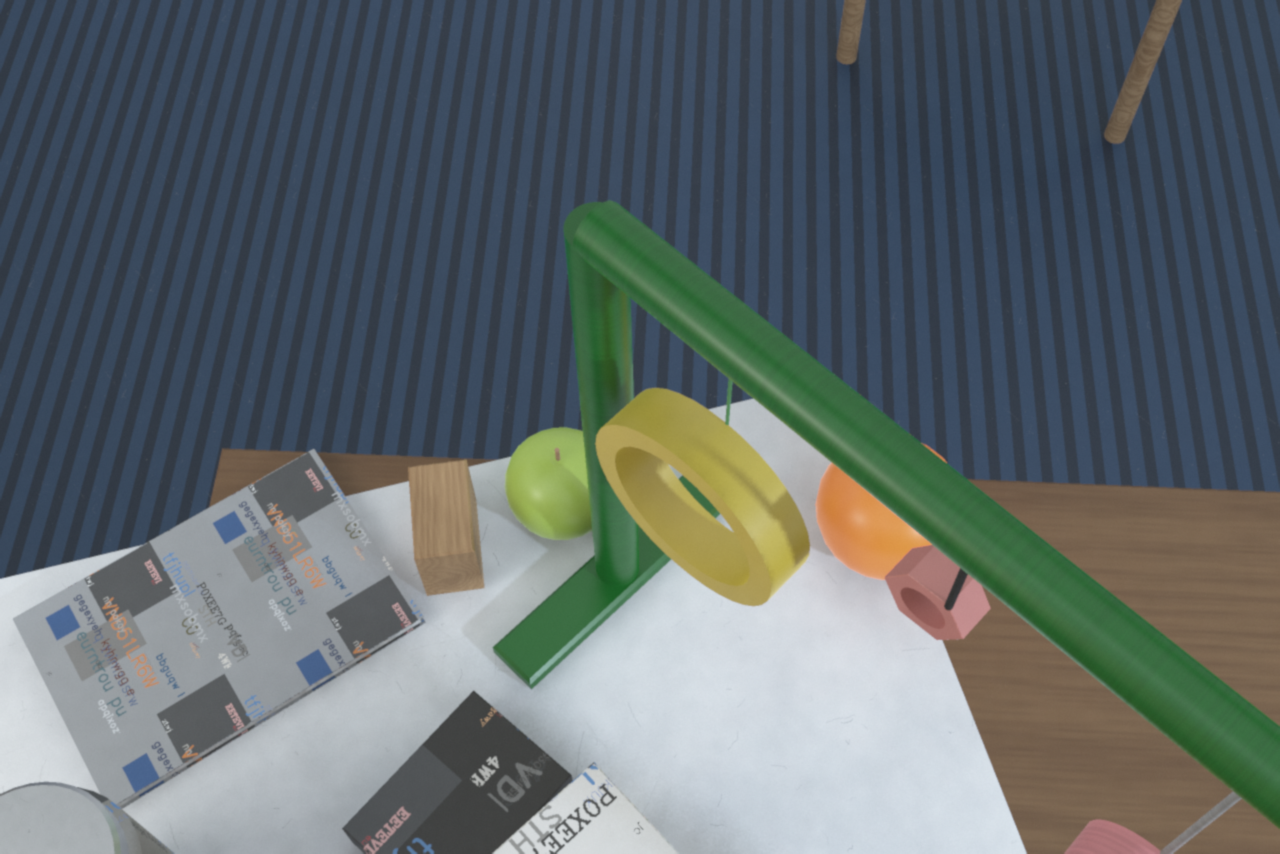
If you stretched a string from the nut located at x=930, y=592 straight to the spot at x=421, y=839, how long would it be? Give it in inches.
Answer:
12.5 inches.
If you stretched a string from the spot at x=705, y=493 straight to the block located at x=445, y=527, how long would it be? Give it in inches.
Answer:
9.8 inches.
If you stretched a string from the spot at x=1090, y=41 straight to the book located at x=215, y=627, how long would it be? Give it in inches.
Answer:
65.3 inches.
If you stretched a string from the spot at x=193, y=49 straight to the spot at x=625, y=66, how long would it be? Give it in inches.
Answer:
24.1 inches.
If you stretched a string from the spot at x=637, y=831 straight to the spot at x=393, y=447, how long would it be? Give it in inches.
Answer:
45.9 inches.
The nut located at x=930, y=592 vs the block located at x=445, y=527: is the first one farther from the camera? Reply YES or NO.
Answer:
NO.
Is the camera closer to the book located at x=215, y=627 than to the spot at x=625, y=66? Reply YES or NO.
Answer:
YES.
